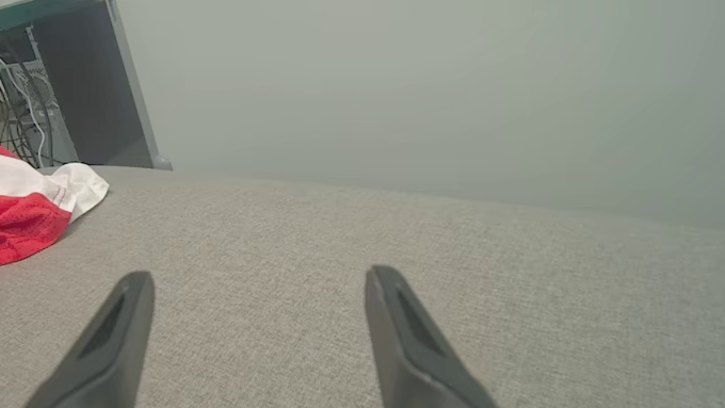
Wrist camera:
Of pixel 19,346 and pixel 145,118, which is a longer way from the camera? pixel 145,118
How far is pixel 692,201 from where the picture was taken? roughly 591 mm
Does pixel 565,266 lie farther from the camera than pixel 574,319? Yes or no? yes
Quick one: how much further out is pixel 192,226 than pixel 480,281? roughly 79 mm
